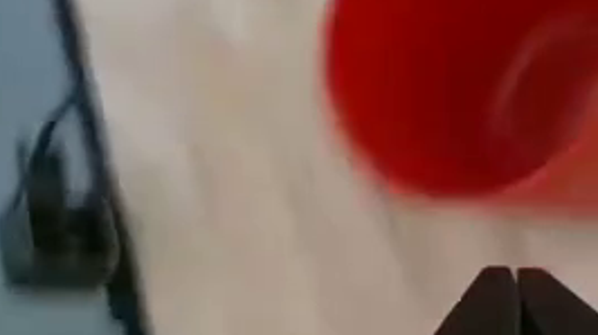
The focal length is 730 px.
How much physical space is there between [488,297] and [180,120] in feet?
1.04

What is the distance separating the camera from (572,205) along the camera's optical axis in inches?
8.75

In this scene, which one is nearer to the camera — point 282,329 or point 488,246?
point 488,246

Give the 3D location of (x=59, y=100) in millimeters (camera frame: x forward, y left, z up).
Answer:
(479, 139, 40)

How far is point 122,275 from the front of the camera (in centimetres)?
39.8

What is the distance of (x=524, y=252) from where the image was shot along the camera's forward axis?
248 mm

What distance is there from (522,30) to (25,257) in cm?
25.2

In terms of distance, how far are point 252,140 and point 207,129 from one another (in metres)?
0.03

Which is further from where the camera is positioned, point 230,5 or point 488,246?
point 230,5

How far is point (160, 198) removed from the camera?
0.40 meters

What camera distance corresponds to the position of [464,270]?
26.4 cm

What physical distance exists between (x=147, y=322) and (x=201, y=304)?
0.133 ft

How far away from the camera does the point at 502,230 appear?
0.26 metres

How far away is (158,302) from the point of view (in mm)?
383

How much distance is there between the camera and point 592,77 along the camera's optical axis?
8.93 inches

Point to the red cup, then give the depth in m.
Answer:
(495, 66), 0.242 m

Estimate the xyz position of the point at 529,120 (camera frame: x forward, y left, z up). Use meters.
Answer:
(0.240, -0.079, 0.016)
